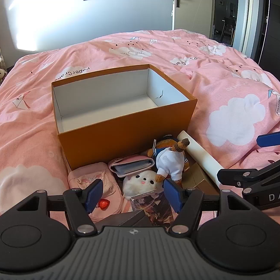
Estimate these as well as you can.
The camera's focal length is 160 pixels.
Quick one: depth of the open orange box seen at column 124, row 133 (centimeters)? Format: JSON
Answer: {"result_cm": 30.2}
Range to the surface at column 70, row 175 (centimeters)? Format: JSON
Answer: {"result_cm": 28.6}
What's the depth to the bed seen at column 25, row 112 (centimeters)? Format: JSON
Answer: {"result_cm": 36.0}
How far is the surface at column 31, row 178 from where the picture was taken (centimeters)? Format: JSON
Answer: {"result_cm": 21.7}
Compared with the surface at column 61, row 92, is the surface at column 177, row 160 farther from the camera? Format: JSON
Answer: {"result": false}
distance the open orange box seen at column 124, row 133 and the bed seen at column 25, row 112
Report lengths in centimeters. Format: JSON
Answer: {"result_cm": 30.2}
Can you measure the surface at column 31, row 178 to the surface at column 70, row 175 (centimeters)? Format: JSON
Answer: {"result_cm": 8.3}
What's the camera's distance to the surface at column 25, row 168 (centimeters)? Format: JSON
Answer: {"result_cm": 22.0}
